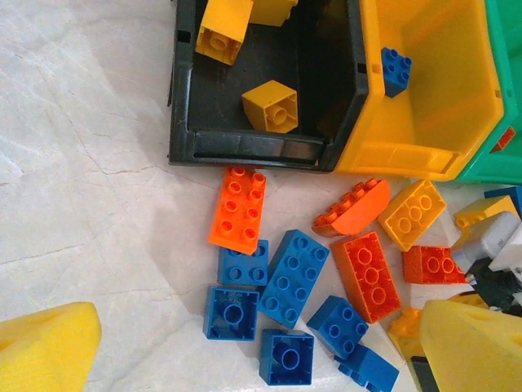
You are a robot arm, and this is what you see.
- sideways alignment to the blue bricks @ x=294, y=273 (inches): right 1.0
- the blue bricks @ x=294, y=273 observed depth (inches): 9.0
